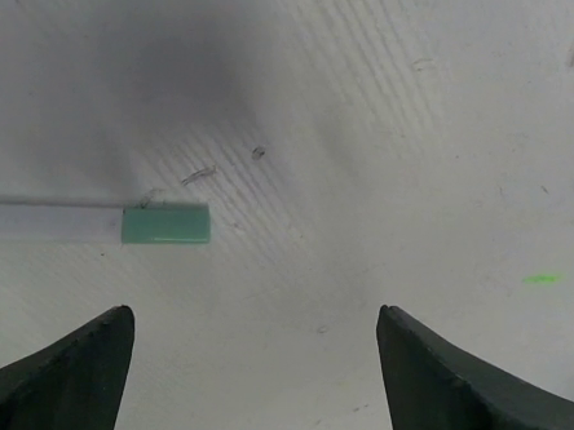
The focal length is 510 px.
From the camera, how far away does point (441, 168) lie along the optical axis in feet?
0.628

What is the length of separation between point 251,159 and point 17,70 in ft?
0.251

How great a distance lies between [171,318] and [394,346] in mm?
110

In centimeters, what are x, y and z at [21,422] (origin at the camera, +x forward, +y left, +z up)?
(8.2, 4.4, -3.5)

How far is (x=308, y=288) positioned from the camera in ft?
0.693

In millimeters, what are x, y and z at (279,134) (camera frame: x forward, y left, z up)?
(173, 2, 27)

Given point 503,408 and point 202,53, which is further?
point 202,53

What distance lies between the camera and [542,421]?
0.221 ft

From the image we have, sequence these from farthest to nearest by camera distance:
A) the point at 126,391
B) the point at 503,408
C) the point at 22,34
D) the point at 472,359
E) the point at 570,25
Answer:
the point at 126,391 > the point at 570,25 > the point at 22,34 > the point at 472,359 > the point at 503,408

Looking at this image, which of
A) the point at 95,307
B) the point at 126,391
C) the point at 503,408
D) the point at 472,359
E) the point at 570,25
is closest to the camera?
the point at 503,408

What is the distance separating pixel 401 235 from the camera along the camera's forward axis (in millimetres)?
205

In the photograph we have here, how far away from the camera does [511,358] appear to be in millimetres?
259

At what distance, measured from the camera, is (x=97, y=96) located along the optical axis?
0.513ft

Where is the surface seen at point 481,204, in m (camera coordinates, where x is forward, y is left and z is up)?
(0.204, -0.079, 0.004)

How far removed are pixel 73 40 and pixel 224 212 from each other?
74 mm

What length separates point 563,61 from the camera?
6.96 inches

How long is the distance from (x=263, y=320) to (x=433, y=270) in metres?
0.077

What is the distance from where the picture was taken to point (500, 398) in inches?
3.17

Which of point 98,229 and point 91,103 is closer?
point 91,103

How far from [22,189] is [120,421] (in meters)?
0.127

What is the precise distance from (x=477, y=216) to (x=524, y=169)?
25 millimetres

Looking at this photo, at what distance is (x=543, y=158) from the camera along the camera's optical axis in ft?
0.645

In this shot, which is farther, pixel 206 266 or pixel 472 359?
pixel 206 266
